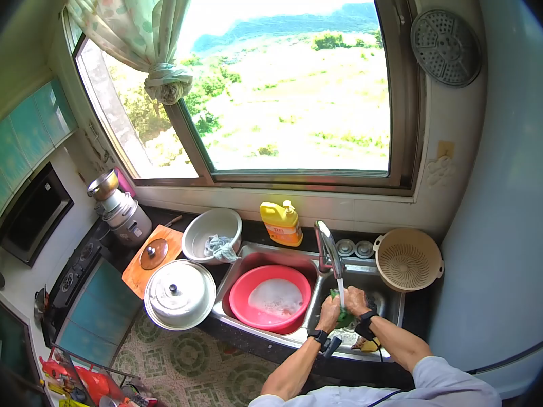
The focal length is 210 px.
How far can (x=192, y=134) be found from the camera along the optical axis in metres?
0.81

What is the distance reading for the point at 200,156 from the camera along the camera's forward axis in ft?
2.86

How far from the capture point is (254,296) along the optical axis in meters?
0.91

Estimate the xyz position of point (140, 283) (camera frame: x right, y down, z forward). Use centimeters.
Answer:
(-70.4, 43.6, 89.5)

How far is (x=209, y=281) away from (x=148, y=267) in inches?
17.49

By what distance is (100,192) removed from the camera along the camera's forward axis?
93.4 centimetres

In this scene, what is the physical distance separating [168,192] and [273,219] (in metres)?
0.89

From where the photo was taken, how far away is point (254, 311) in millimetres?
866

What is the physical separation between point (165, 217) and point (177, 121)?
1315 mm

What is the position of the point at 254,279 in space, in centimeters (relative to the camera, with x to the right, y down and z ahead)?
(-7.5, 33.5, 87.3)

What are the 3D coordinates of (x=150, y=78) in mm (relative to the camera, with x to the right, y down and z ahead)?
(-395, -402, 500)

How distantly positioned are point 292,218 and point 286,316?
1.424ft

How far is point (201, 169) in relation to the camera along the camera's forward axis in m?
0.93

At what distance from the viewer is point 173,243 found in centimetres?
106.2

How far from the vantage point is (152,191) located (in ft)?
4.37

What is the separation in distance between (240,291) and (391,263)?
0.63 metres

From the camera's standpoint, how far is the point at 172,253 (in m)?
1.01
